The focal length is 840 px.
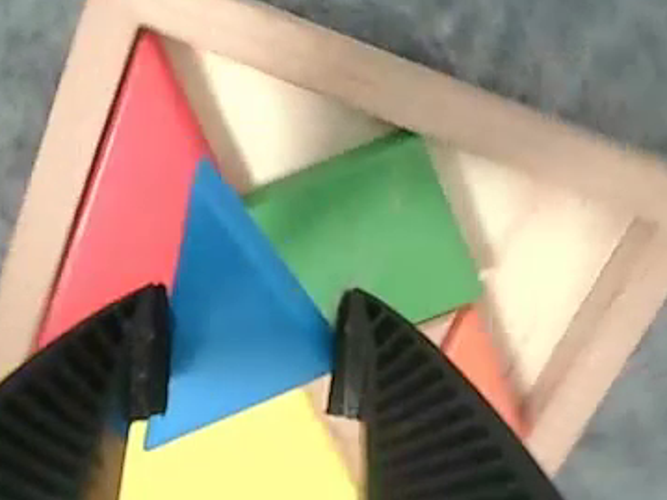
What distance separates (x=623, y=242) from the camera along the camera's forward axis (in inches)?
6.77

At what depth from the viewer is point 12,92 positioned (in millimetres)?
152

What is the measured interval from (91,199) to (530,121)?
8.1cm

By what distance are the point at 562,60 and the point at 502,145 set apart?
20mm

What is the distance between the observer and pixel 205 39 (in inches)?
5.55

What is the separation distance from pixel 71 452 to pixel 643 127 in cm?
12.1

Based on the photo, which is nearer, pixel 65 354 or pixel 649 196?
pixel 65 354

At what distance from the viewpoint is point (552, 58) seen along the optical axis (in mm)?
156

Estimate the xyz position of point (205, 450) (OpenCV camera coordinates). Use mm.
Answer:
(-27, 42, 179)

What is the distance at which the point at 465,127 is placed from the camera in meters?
0.15

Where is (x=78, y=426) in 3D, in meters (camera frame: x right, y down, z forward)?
(-0.029, 0.020, 0.096)

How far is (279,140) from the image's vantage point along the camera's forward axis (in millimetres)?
157

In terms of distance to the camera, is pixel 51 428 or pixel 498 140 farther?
pixel 498 140

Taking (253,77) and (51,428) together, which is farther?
(253,77)

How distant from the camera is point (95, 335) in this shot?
0.11 metres

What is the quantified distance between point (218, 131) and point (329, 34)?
29 mm

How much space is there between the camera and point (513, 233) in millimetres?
170

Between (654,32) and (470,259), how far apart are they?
0.05 m

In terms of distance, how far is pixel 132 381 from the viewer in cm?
11.3

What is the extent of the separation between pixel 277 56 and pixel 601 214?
0.237 ft

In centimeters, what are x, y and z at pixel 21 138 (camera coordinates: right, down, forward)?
(-6.0, -2.1, 15.6)
